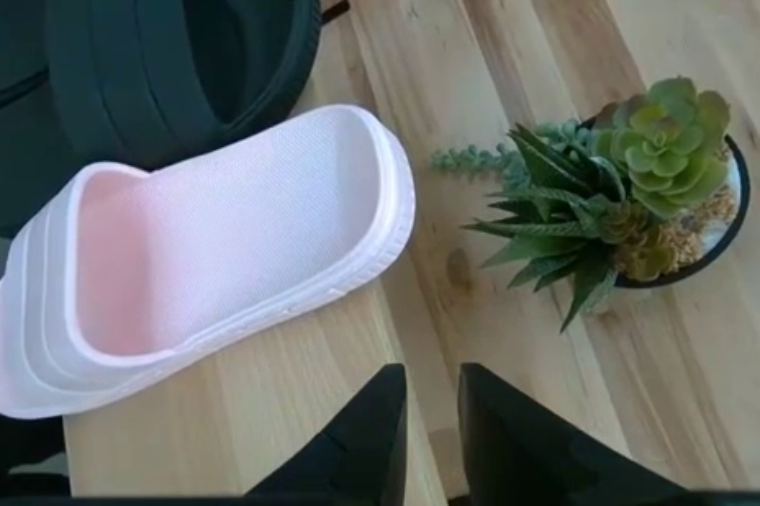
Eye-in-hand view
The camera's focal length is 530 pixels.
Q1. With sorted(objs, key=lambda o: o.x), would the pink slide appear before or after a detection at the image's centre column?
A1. before

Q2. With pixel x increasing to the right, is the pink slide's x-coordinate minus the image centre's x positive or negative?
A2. negative

